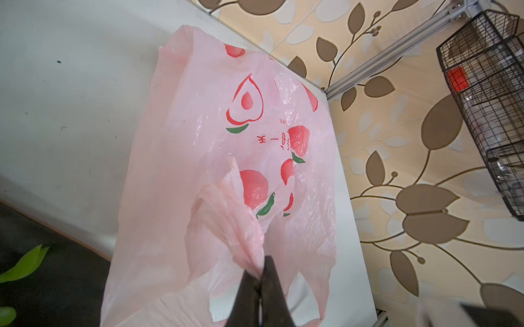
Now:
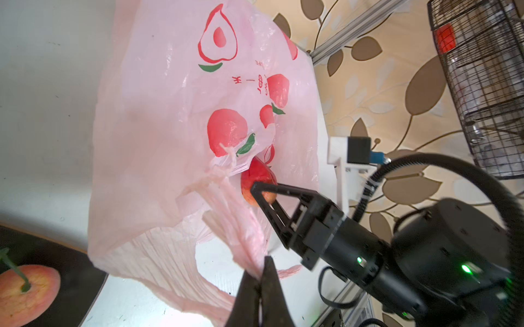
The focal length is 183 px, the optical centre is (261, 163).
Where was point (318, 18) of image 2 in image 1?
[332, 60]
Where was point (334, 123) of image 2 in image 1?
[348, 154]
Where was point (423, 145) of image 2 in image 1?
[445, 180]
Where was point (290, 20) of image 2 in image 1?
[307, 61]
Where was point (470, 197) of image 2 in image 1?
[504, 239]
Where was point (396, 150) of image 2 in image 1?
[415, 184]
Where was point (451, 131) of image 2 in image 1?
[474, 167]
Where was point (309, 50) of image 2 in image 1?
[323, 87]
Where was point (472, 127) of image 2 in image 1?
[496, 163]
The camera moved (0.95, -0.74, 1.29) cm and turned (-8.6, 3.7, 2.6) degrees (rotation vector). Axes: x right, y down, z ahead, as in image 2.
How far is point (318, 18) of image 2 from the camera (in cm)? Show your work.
Match in image 1: (332, 60)
Lens distortion: small, but non-square pixels can throw off triangulation
Depth ≈ 56.3 cm
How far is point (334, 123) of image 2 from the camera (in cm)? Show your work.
Match in image 1: (348, 154)
Lens distortion: small
With the camera's turn undone = (348, 154) rotated by (8.6, -3.7, -2.6) degrees = (334, 123)
Disparity in x = 334 - 334 = 0 px, too small to triangulate
Depth ≈ 68.6 cm
